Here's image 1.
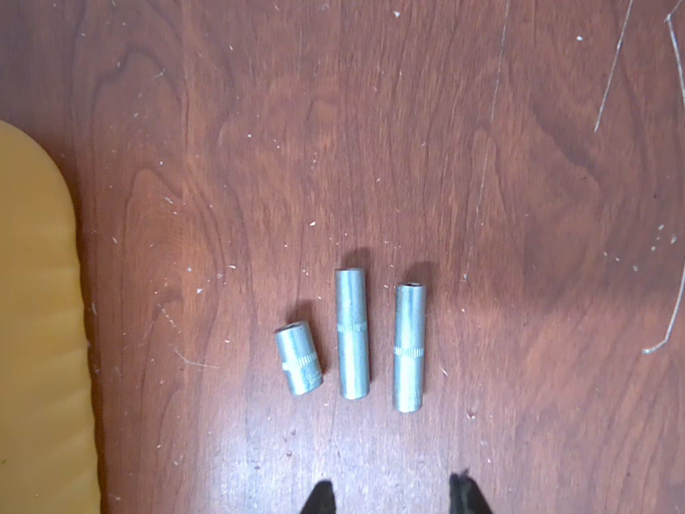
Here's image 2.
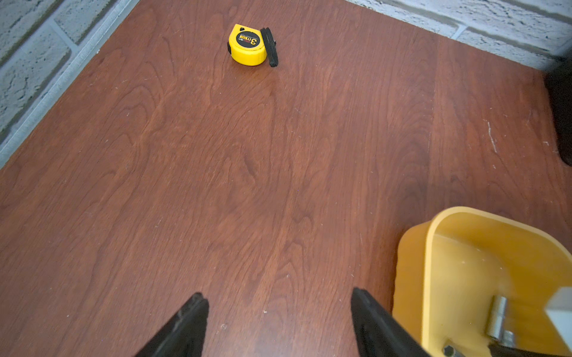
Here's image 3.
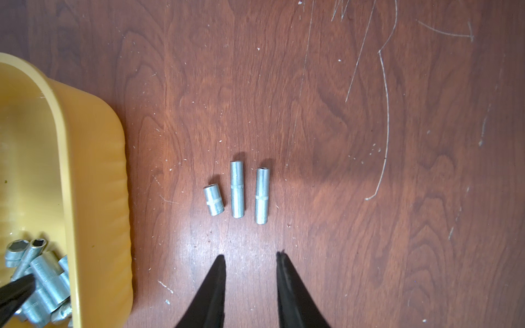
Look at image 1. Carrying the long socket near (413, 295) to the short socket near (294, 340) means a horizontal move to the left in the frame.
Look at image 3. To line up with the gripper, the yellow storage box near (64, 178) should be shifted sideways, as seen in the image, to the right.
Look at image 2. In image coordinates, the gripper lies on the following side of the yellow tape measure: right.
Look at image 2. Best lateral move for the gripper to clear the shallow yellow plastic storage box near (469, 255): left.
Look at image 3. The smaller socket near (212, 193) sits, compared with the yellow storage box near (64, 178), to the right in the photo.
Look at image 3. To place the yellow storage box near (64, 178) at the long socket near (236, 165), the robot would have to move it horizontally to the right in the image.
